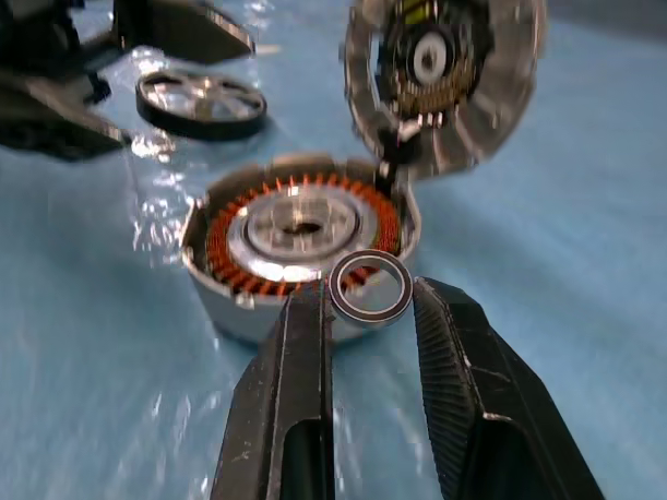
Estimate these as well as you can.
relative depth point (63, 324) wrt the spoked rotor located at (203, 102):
-3.6 inches
